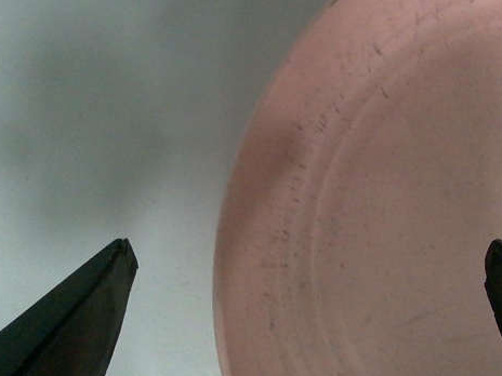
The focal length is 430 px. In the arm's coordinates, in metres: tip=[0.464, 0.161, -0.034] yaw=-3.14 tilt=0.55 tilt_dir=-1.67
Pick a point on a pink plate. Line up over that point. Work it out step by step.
Pink plate: pixel (428, 124)
Spot straight below the gripper: (280, 221)
Offset right in the picture ≈ 0.052 m
Offset up in the picture ≈ 0.034 m
Picture right, in the arm's axes = (cos(yaw), sin(yaw)) = (cos(-3.14), sin(-3.14)) = (-1.000, -0.002)
Picture up, in the arm's axes = (-sin(yaw), cos(yaw)) = (0.002, -1.000)
Move = offset right × picture right + offset up × picture up = 0.052 × (-1.000, -0.002) + 0.034 × (0.002, -1.000) = (-0.052, -0.034) m
Target = tip + move = (0.464, 0.161) + (-0.052, -0.034) = (0.412, 0.127) m
Distance to move = √((-0.052)² + (-0.034)²) = 0.062 m
Lined up before moving (within 0.02 m)? 0.062 ≥ 0.02, so no
